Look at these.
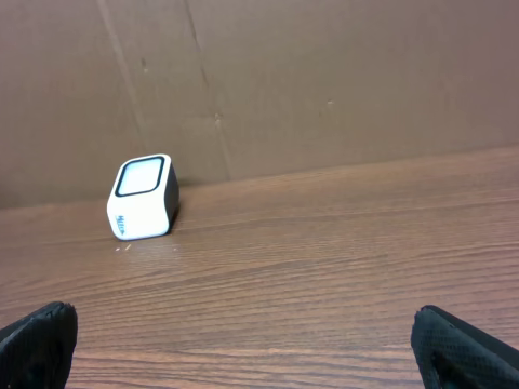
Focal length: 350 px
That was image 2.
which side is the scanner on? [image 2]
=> Left.
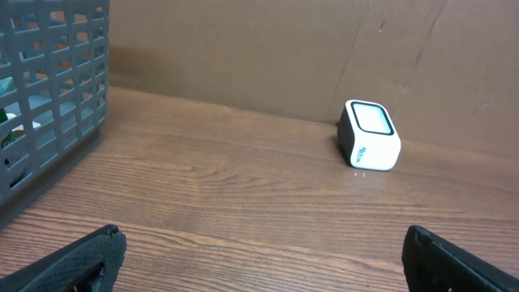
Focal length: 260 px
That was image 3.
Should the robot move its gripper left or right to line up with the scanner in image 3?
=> Right.
